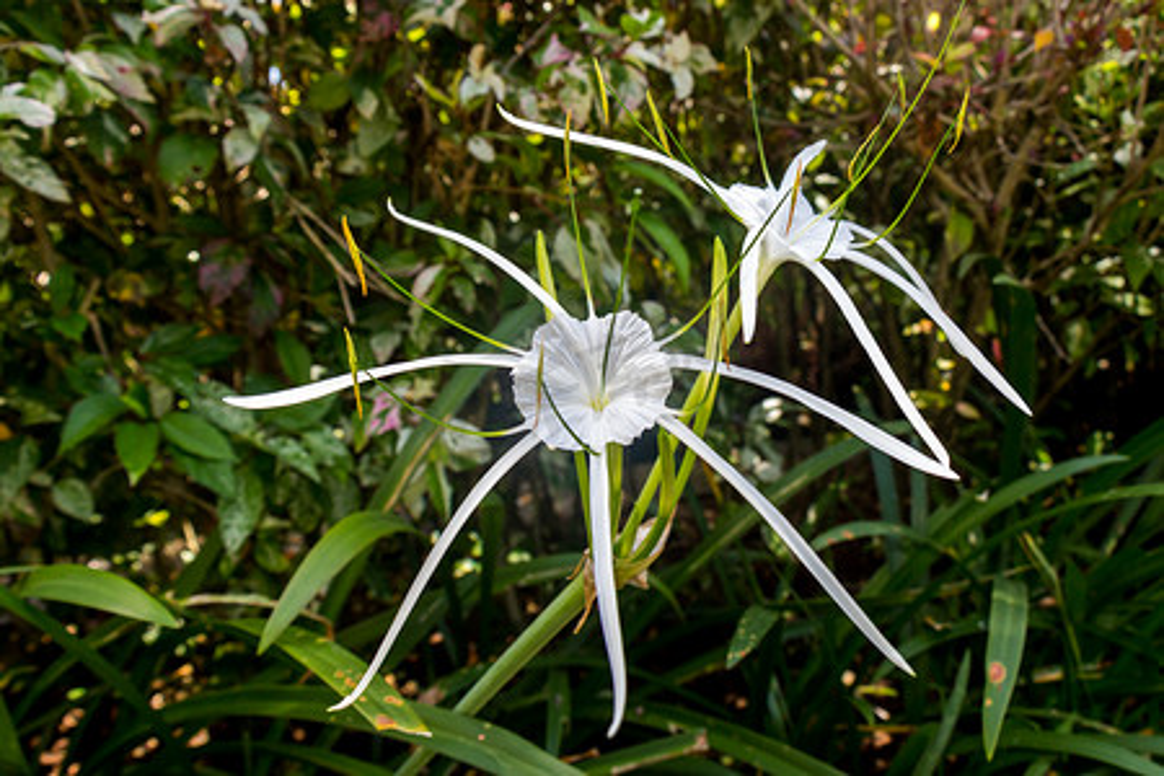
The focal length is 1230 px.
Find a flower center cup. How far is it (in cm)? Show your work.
Pixel: (591, 381)
Endpoints: (516, 399), (666, 366)
Span in the image = sqrt((666 - 516)**2 + (399 - 366)**2) = 154 px
Physical span ~ 4.7 cm
Distance = focal length * physical span / span in the image = 1230 * 4.7 / 154 = 37.5 cm
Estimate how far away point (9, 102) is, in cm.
55.2
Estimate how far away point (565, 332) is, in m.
0.377
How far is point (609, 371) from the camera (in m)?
0.381
